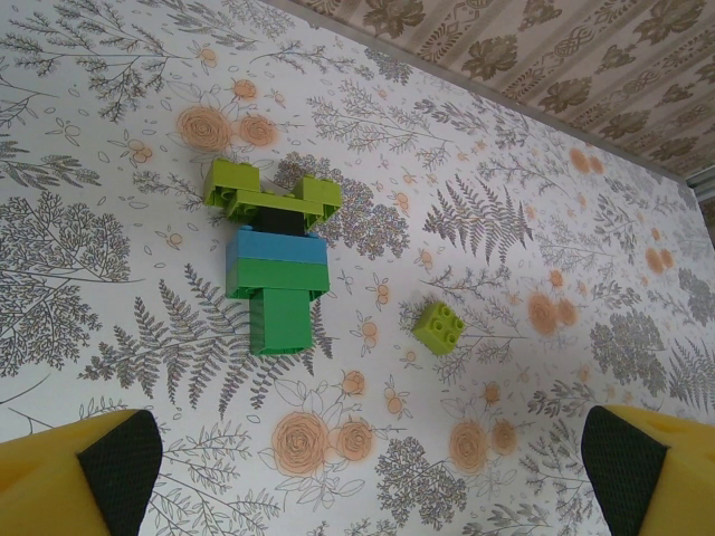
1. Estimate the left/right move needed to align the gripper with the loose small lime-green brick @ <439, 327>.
6.1 cm right
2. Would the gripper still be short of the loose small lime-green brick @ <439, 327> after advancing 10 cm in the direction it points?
yes
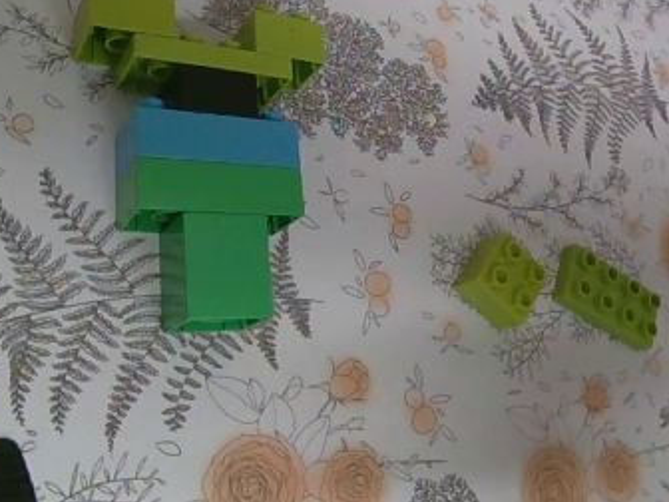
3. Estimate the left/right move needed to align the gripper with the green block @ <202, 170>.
7.1 cm left
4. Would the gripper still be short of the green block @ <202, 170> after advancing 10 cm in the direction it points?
yes
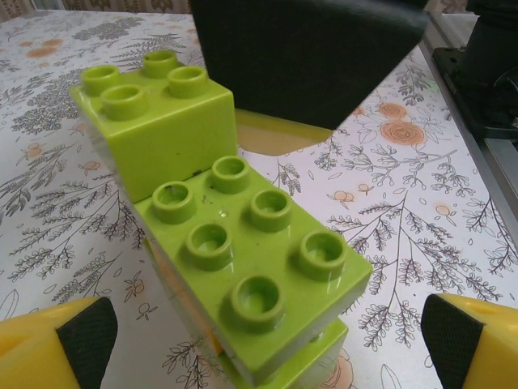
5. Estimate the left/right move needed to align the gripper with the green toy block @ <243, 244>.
0.6 cm left
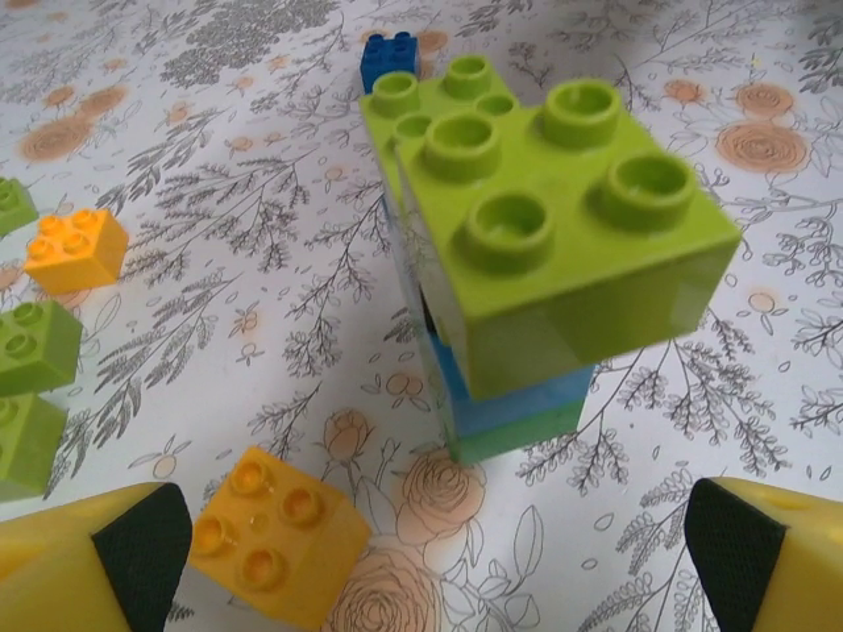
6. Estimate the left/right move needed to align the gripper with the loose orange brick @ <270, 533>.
4.0 cm left
